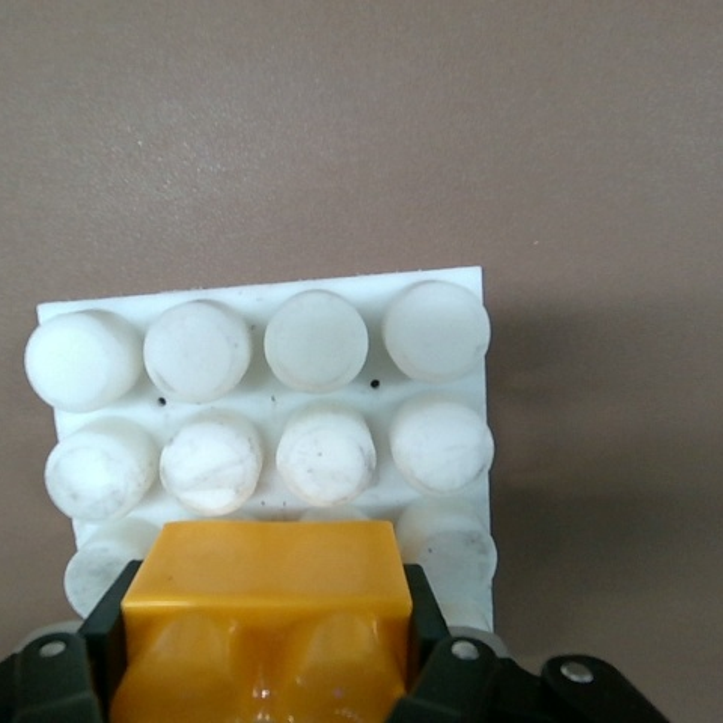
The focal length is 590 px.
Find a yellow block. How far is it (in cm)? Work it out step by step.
Pixel: (265, 618)
Edge pixels: (124, 622), (410, 622)
Apparent size = 410 - 124 = 286 px
True size ≈ 6.1 cm
Distance = focal length · true size / apparent size = 590 · 6.1 / 286 = 12.6 cm
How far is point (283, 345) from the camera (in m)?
0.154
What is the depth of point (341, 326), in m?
0.153
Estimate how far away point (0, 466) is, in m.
0.182
